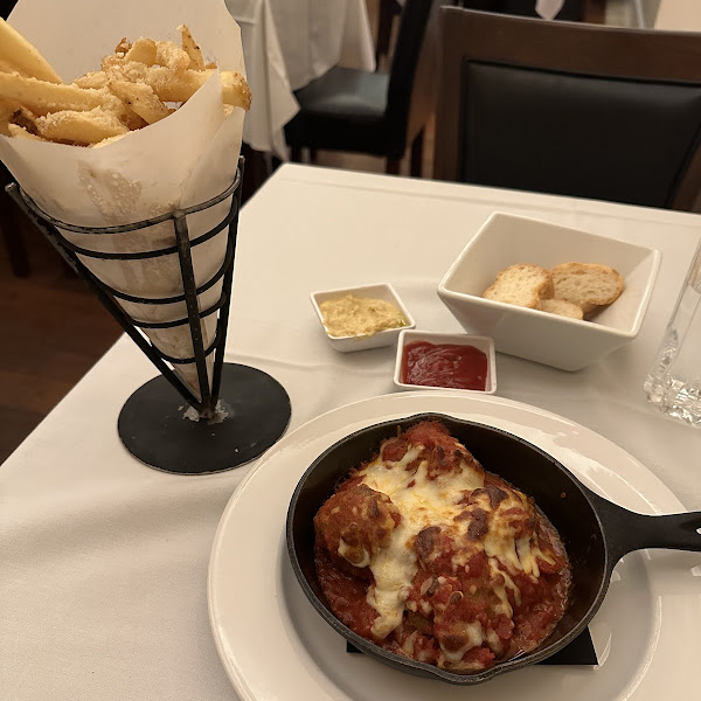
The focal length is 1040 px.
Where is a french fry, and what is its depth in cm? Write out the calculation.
Pixel: (194, 83)
Edge pixels: (144, 78), (250, 91)
Apparent size = sqrt((250 - 144)**2 + (91 - 78)**2) = 107 px
Physical size ~ 5.9 cm
Depth = focal length * physical size / apparent size = 1040 * 5.9 / 107 = 57.3 cm
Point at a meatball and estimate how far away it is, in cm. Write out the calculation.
Pixel: (356, 525)
Edge pixels: (319, 546), (393, 504)
Apparent size = sqrt((393 - 319)**2 + (546 - 504)**2) = 85 px
Physical size ~ 4.5 cm
Depth = focal length * physical size / apparent size = 1040 * 4.5 / 85 = 55.1 cm
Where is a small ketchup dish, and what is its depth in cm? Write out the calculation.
Pixel: (445, 361)
Edge pixels: (396, 358), (495, 367)
Apparent size = sqrt((495 - 396)**2 + (367 - 358)**2) = 99 px
Physical size ~ 6.9 cm
Depth = focal length * physical size / apparent size = 1040 * 6.9 / 99 = 72.5 cm
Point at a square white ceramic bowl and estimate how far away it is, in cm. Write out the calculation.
Pixel: (536, 323)
Edge pixels: (443, 278), (649, 302)
Apparent size = sqrt((649 - 443)**2 + (302 - 278)**2) = 207 px
Physical size ~ 14.5 cm
Depth = focal length * physical size / apparent size = 1040 * 14.5 / 207 = 72.9 cm
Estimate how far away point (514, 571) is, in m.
0.55
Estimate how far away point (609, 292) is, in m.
0.73
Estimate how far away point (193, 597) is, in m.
0.59
